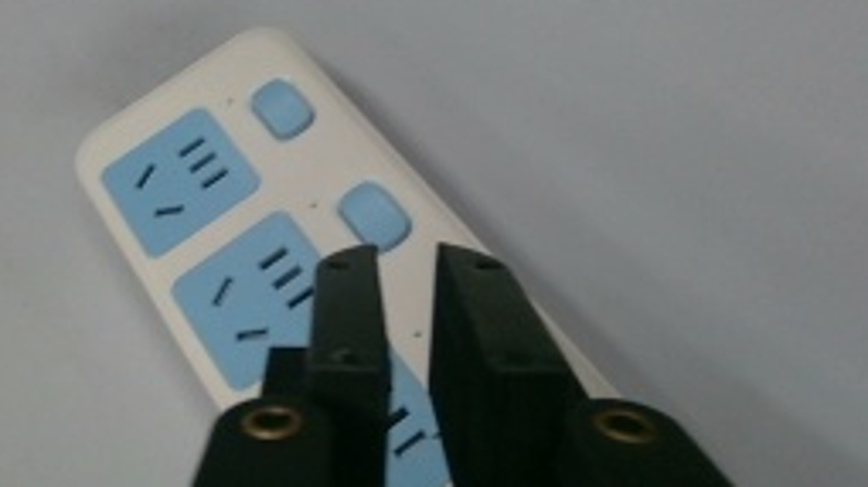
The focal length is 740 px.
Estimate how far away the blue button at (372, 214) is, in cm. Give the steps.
Actual span ≈ 1.8 cm
Edge pixels: (349, 191), (400, 242)
Span in the image = √((400 − 349)² + (242 − 191)²) = 72 px
Depth = focal length × actual span ÷ span in the image = 740 × 1.8 ÷ 72 = 18.5 cm
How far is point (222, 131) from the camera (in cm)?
19.7
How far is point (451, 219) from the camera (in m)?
0.174
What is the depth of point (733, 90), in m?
0.206
